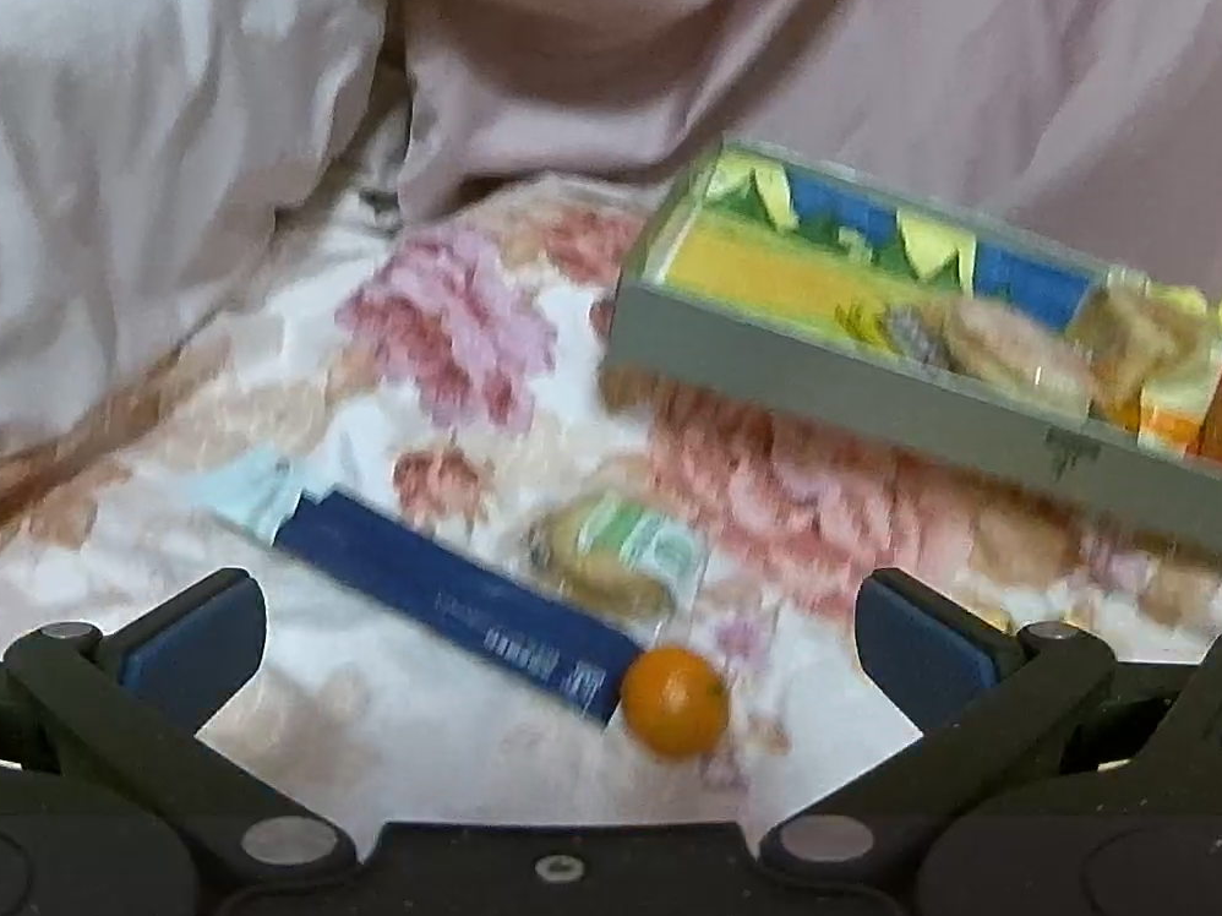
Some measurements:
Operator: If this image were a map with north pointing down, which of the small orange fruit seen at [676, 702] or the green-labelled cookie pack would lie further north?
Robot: The small orange fruit.
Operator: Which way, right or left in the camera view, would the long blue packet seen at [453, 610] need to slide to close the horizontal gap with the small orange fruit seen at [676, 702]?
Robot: Right.
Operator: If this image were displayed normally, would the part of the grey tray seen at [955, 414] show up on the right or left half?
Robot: Right.
